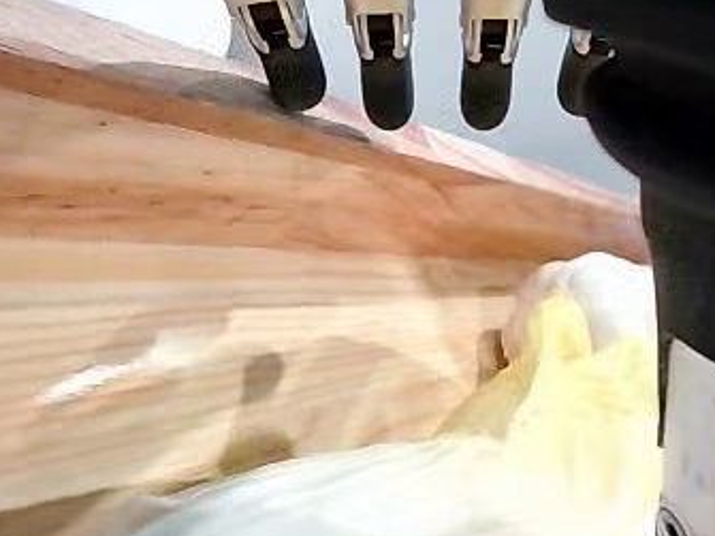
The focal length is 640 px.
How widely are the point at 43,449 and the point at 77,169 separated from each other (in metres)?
0.058

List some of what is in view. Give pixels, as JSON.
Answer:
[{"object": "wooden wall", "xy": [182, 278]}]

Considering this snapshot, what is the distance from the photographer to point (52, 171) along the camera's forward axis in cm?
14.6

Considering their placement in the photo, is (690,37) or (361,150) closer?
(690,37)

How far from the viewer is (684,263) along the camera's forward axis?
6.5 cm

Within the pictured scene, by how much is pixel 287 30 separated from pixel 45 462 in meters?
0.102

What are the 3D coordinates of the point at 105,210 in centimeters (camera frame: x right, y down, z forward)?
(-5.8, -1.3, 16.3)

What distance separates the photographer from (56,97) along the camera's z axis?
12.9 centimetres

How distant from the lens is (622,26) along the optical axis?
0.176 ft

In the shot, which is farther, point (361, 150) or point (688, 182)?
point (361, 150)

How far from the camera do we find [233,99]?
0.152m

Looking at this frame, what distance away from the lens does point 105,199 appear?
16.0 cm

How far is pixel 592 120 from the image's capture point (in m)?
0.066

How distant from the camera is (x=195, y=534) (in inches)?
4.19

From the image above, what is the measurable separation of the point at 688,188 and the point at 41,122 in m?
0.120

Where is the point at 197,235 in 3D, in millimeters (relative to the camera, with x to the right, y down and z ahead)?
(-44, -9, 190)

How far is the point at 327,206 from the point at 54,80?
0.091 metres

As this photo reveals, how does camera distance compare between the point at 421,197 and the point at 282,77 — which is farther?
the point at 421,197
